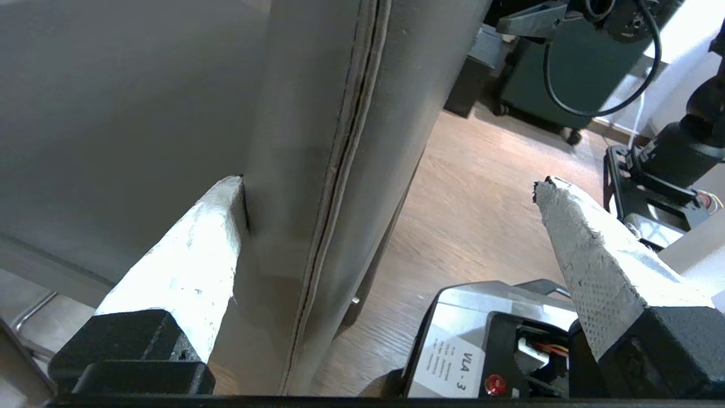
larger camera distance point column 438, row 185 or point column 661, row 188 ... point column 438, row 185
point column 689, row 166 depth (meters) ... 0.55
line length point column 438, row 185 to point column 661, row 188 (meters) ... 0.75
